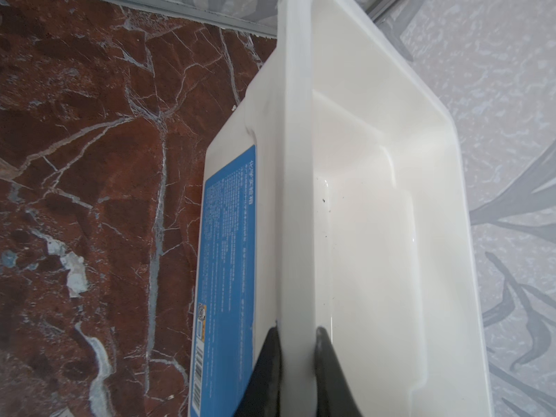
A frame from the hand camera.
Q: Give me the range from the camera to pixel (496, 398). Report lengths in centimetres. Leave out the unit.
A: 42.2
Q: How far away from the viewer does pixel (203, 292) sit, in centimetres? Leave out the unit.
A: 18.5
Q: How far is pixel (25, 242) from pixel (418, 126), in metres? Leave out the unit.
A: 0.356
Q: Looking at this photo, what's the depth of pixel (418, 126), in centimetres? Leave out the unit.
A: 24.1
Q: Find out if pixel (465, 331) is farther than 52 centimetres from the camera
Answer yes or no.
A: No
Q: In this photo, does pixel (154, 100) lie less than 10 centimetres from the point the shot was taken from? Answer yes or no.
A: No
